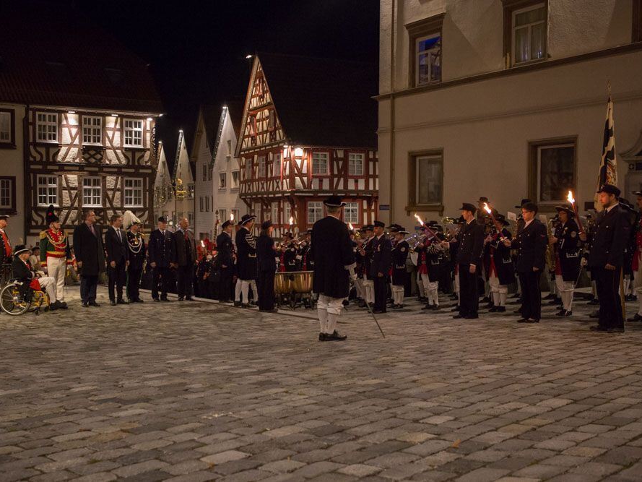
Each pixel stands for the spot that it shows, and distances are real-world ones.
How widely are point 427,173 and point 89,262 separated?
10827mm

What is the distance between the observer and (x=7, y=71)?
137ft

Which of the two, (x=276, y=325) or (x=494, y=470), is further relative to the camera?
(x=276, y=325)

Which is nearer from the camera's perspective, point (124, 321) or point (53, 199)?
point (124, 321)

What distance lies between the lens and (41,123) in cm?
4198

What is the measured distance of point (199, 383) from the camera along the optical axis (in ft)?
27.1

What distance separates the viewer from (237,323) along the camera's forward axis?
47.3 ft

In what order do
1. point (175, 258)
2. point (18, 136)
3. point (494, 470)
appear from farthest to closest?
point (18, 136), point (175, 258), point (494, 470)

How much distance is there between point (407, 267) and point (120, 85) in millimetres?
31057

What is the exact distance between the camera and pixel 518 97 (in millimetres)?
20410

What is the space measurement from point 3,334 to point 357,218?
120ft

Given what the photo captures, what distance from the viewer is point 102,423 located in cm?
655

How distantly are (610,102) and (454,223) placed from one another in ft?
15.1

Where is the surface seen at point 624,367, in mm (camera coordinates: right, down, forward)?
(3373, 1406, 8791)

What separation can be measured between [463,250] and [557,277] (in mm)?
1918

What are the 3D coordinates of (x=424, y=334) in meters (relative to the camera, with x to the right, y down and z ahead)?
(1.60, 1.45, 12.25)

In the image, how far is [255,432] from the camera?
6.16m

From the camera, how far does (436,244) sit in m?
17.1

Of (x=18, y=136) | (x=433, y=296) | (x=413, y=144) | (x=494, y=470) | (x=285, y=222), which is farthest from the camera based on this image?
(x=285, y=222)

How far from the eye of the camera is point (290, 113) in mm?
47922

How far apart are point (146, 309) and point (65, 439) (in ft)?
37.9

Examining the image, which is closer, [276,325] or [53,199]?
[276,325]

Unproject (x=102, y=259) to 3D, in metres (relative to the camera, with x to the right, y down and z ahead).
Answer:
(-5.04, 0.42, 18.14)
